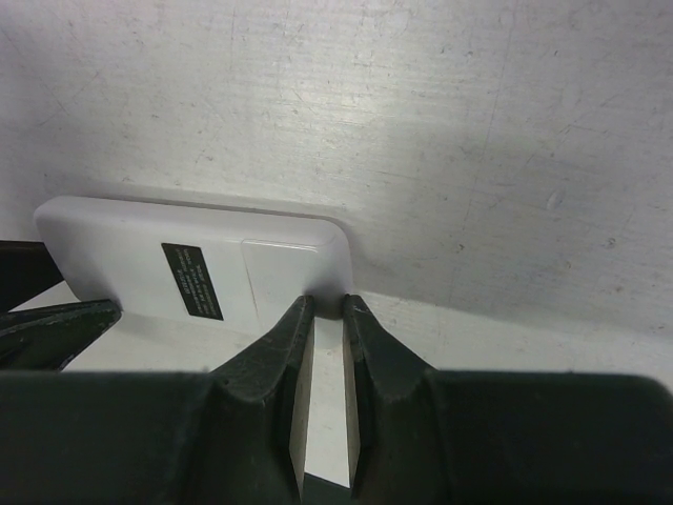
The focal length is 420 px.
**How far back from the lens is the point at (43, 85)? Tell me briefly.**
Somewhere near 15.2 cm.

**Tell me the distance from the viewpoint to the point at (496, 230). Tell me briefly.**
12.9 cm from the camera.

**Assess if the point at (335, 445) is at a larger distance from the camera than the point at (79, 274). True or false?**
true

